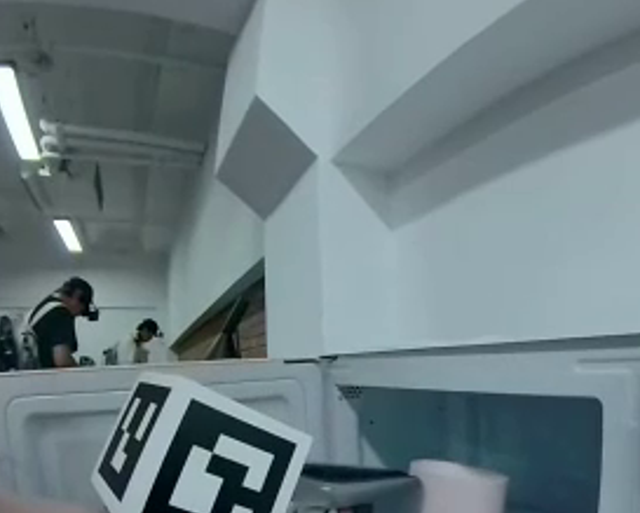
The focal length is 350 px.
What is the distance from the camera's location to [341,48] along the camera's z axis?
2.984ft

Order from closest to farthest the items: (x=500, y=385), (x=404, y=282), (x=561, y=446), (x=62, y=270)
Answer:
1. (x=500, y=385)
2. (x=561, y=446)
3. (x=404, y=282)
4. (x=62, y=270)

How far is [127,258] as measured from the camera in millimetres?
5587

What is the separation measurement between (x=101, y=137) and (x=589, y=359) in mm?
3398

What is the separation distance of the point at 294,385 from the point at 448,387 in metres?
0.19

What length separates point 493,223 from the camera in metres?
0.61

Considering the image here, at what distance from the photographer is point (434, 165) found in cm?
77.4

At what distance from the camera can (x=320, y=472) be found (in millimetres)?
196

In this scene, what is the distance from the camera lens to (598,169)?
443 millimetres

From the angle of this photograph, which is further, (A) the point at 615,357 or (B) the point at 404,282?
(B) the point at 404,282

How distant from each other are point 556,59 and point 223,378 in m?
0.69

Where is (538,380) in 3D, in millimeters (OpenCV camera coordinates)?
(125, 66, 169)

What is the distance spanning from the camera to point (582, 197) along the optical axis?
0.46 m

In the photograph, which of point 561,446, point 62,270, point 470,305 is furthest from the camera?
point 62,270

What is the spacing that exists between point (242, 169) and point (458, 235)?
0.67 metres

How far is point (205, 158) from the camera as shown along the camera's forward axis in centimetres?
308.1

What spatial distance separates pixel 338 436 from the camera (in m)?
0.36

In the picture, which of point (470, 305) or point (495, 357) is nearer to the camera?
point (495, 357)

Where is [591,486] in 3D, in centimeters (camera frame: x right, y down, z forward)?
(32.8, 26.0, 28.6)

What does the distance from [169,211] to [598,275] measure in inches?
193.58

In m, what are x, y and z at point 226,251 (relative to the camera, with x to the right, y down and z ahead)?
(-0.509, -0.035, 1.975)

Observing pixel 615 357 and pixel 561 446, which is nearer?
pixel 615 357

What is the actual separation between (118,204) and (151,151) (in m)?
1.84
